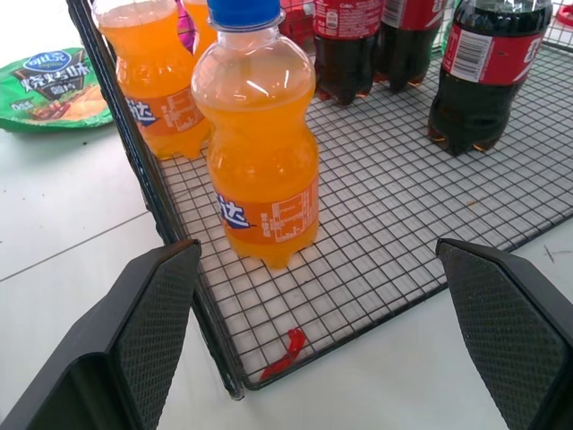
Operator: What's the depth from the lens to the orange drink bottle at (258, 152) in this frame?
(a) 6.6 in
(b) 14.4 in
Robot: (a) 6.6 in
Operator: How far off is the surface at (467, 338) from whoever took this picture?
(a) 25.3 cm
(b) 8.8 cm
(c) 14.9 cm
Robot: (b) 8.8 cm
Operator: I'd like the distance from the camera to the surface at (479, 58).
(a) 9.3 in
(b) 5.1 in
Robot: (a) 9.3 in
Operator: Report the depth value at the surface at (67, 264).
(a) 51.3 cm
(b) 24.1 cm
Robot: (b) 24.1 cm
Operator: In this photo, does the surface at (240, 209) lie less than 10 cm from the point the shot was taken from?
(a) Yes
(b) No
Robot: (b) No
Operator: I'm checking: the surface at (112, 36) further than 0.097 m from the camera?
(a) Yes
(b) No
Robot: (a) Yes
